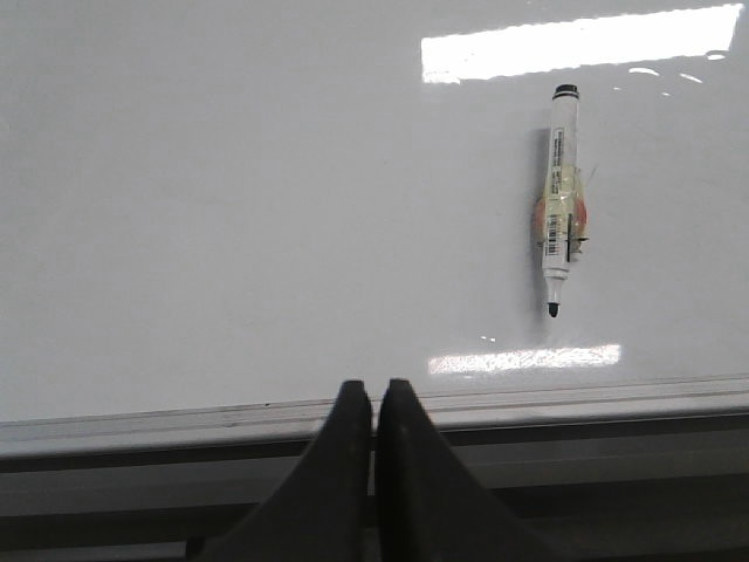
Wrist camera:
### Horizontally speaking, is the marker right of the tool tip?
yes

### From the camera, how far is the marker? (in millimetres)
Measured from the camera, the marker is 326 mm away.

